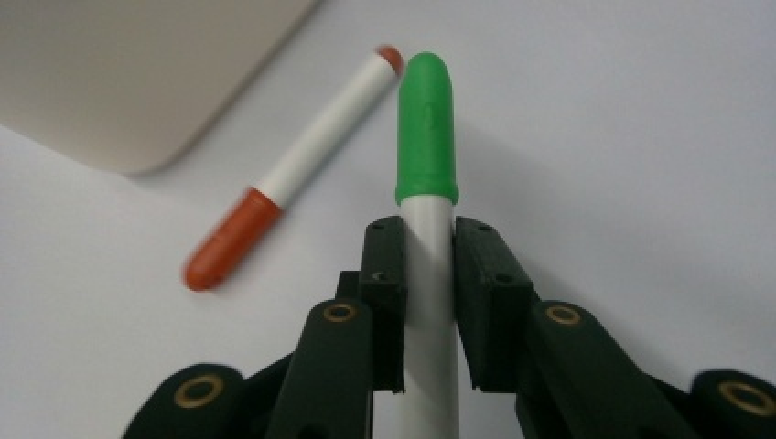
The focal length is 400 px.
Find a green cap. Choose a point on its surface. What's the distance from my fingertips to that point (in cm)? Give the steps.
Where the fingertips would meet: pixel (419, 250), depth ~ 11.2 cm
Green cap: pixel (425, 128), depth ~ 10.9 cm
Ahead = object depth - fingertip depth = 10.9 - 11.2 = -0.3 cm
Right of the fingertips ~ 0.2 cm
Down from the fingertips ~ -3.4 cm
Distance = sqrt(ahead**2 + right**2 + down**2) = sqrt((-0.3)**2 + 0.2**2 + (-3.4)**2) = 3.4 cm
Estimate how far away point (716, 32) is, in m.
0.166
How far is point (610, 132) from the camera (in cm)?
15.8
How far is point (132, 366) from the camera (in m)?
0.159
